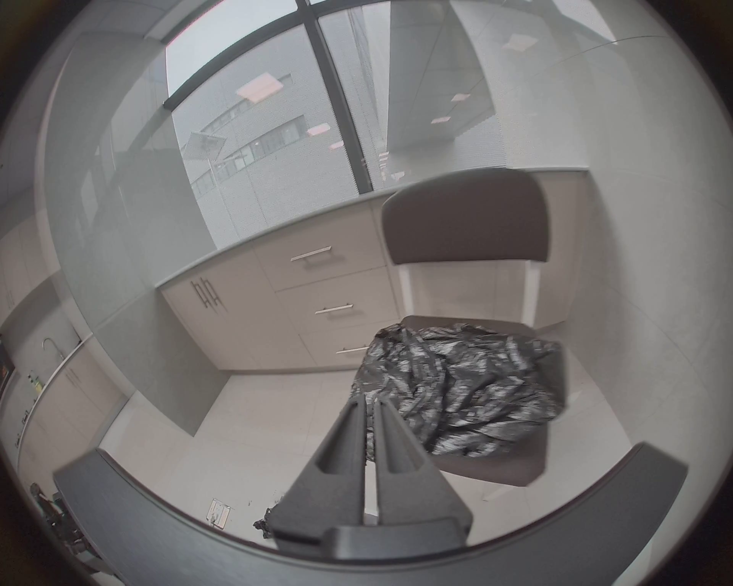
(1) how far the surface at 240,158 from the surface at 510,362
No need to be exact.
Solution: approximately 59 inches
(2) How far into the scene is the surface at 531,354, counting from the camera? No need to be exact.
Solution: approximately 9 inches
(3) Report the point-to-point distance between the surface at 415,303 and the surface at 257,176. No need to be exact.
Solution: approximately 45 inches
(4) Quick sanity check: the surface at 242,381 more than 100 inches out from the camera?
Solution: nope
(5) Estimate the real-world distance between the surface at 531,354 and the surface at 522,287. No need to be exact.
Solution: approximately 21 inches
